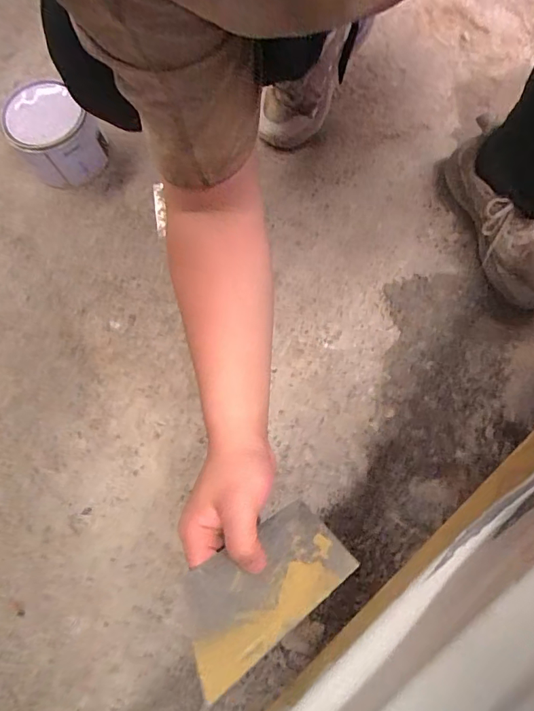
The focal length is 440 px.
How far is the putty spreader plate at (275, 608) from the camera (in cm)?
33.4
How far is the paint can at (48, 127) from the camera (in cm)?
71.3
